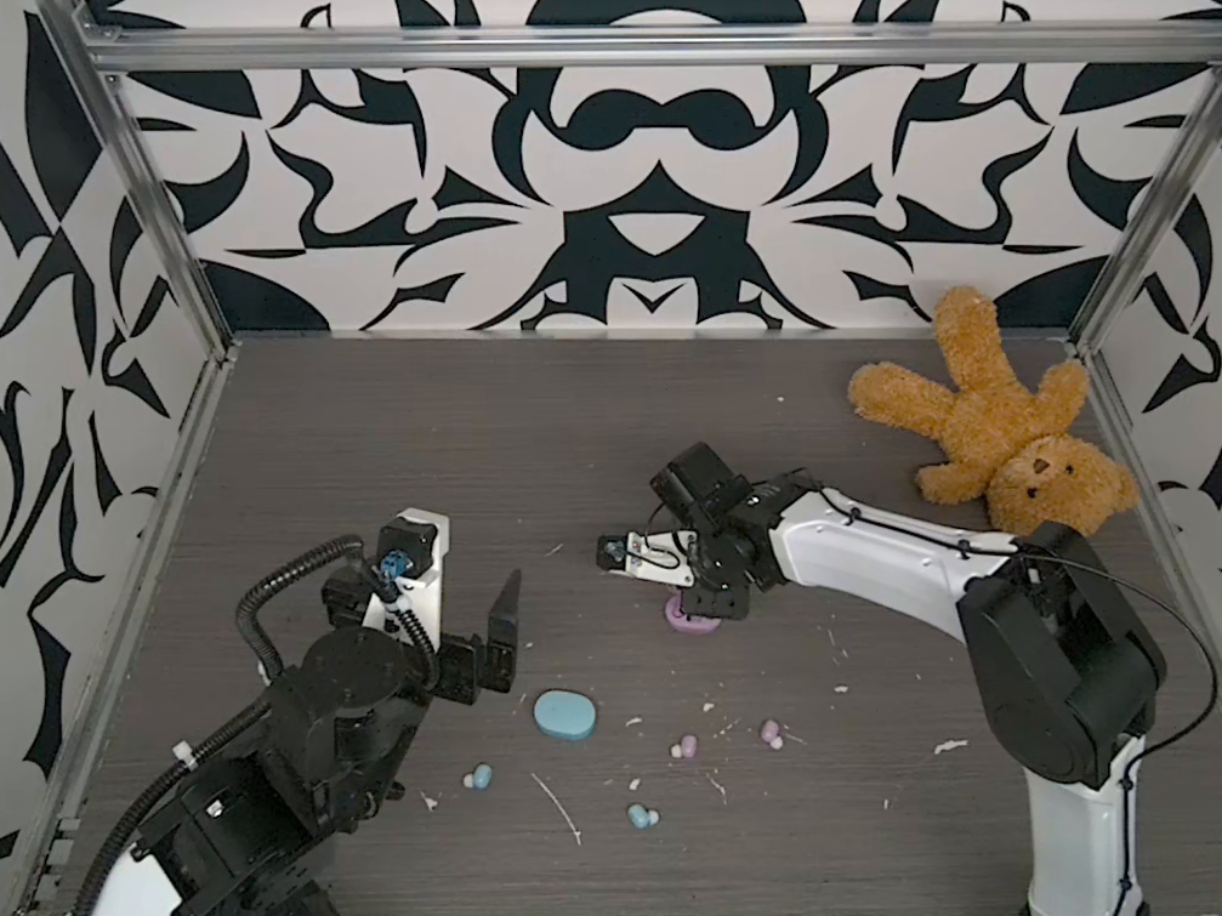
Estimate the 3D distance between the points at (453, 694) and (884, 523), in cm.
32.2
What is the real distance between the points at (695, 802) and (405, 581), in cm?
42.9
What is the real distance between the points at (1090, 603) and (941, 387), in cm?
59.3
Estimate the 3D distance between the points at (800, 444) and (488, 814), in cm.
56.0
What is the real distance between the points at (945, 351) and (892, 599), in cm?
55.9
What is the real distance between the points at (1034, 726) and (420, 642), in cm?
36.6
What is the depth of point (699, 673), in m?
0.937
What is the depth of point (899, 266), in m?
1.212
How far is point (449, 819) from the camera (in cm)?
84.9
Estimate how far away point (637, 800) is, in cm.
85.5
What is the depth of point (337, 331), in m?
1.287
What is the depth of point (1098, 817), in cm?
56.8
